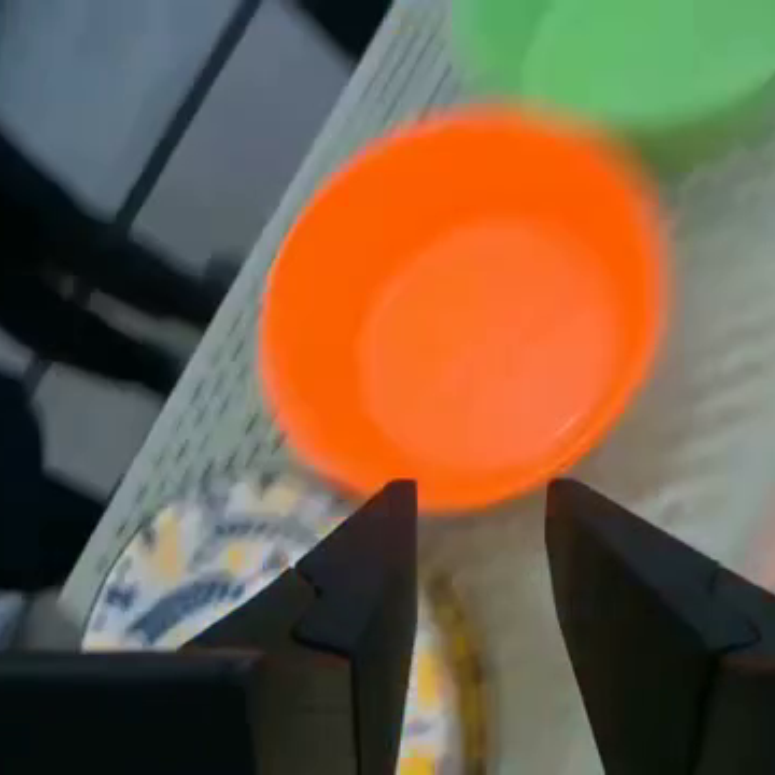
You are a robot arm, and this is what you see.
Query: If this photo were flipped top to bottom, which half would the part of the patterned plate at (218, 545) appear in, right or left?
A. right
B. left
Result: B. left
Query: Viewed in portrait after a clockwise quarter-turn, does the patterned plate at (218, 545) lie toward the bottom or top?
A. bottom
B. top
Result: B. top
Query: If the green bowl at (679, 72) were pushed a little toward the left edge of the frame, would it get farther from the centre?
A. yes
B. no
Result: B. no
